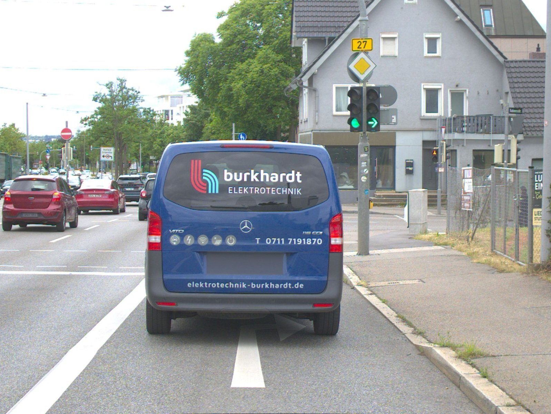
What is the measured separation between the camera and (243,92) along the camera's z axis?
247 feet

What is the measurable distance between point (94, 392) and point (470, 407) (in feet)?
8.70

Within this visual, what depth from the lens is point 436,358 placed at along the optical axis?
10168 millimetres

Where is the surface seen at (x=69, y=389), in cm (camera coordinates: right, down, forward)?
(-149, 131, 852)

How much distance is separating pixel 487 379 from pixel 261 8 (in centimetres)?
6830

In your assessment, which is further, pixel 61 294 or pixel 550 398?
pixel 61 294

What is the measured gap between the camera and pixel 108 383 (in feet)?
29.1

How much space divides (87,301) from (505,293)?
17.3 ft

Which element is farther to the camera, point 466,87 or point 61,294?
point 466,87

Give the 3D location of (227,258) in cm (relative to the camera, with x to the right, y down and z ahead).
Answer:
(-42, 45, 1025)

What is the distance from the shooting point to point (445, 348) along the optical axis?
9931mm

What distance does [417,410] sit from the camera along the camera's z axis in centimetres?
798

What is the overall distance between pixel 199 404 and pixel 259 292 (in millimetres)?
2342

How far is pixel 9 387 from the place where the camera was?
8602 mm

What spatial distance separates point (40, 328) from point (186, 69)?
66394 millimetres

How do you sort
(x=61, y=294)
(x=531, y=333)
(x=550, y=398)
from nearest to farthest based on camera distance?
(x=550, y=398) → (x=531, y=333) → (x=61, y=294)

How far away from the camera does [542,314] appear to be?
41.4 ft

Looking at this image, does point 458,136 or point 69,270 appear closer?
point 69,270

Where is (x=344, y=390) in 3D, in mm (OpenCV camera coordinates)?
(504, 1335, 8677)

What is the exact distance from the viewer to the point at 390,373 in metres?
9.40

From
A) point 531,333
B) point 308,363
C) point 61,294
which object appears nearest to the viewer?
point 308,363

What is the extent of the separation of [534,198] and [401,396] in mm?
10724

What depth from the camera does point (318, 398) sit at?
8.34 m
